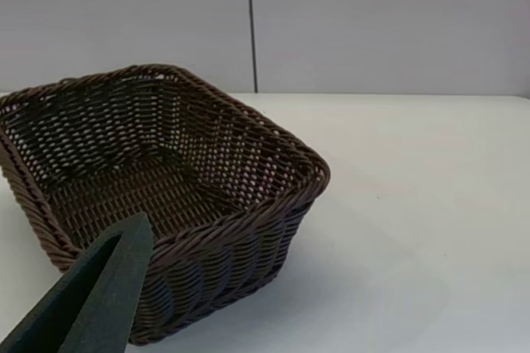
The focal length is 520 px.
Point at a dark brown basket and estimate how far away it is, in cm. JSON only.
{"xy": [124, 142], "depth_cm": 54.0}
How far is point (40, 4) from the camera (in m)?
0.65
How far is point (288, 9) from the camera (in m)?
0.65
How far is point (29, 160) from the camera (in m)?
0.49
